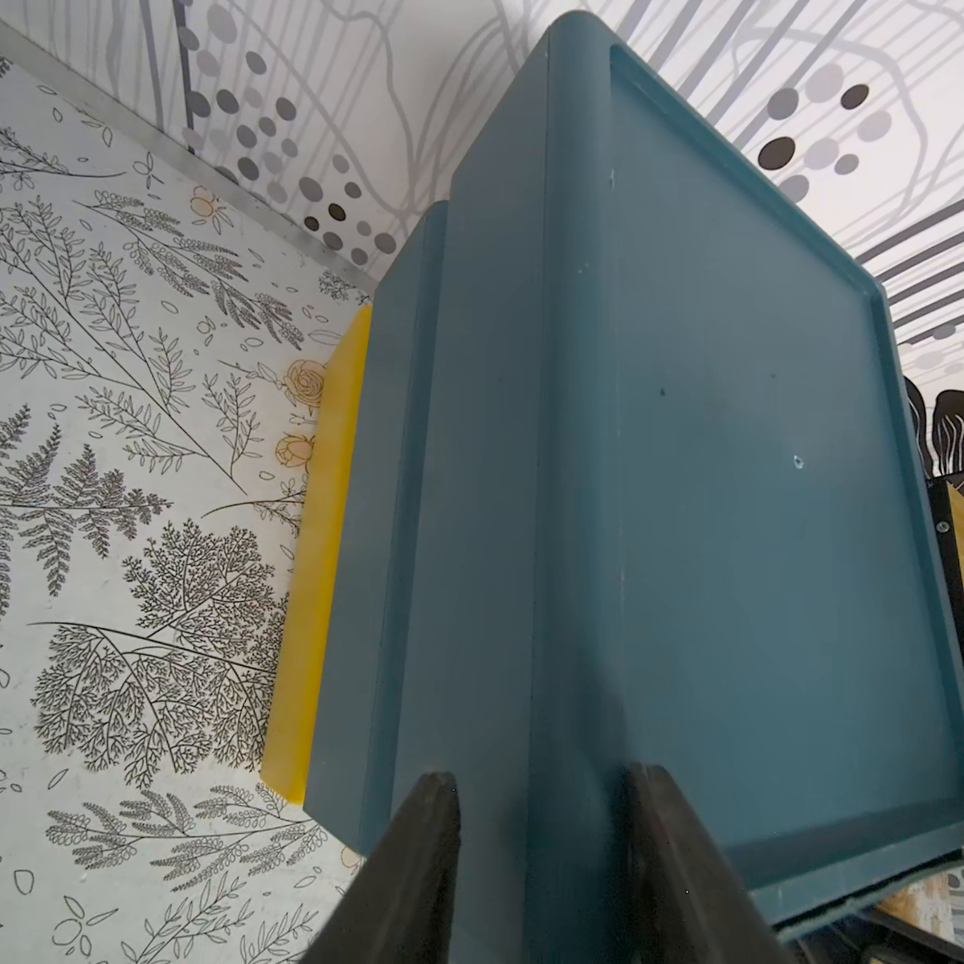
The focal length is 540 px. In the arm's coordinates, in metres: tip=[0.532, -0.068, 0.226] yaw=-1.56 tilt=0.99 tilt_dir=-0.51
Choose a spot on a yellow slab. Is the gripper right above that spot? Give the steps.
Yellow slab: at (279, 751)
Spot straight below the gripper: (532, 789)
Error right in the picture ~ 0.001 m
Error up in the picture ~ -0.006 m, after correcting for the viewing angle (in raw pixels, the point is above the landing spot)
Picture right, in the arm's axes = (cos(yaw), sin(yaw)) = (cos(-1.56), sin(-1.56)) = (0.011, -1.000)
Picture up, in the arm's axes = (-sin(yaw), cos(yaw)) = (1.000, 0.011)
Move = error right * picture right + error up * picture up = 0.001 * (0.011, -1.000) + (-0.006) * (1.000, 0.011) = (-0.006, -0.001) m
New position = tip + move = (0.532, -0.068) + (-0.006, -0.001) = (0.526, -0.069) m
Length of the move = sqrt((-0.006)**2 + (-0.001)**2) = 0.006 m
Lined up (within 0.02 m)? 0.006 < 0.02, so yes
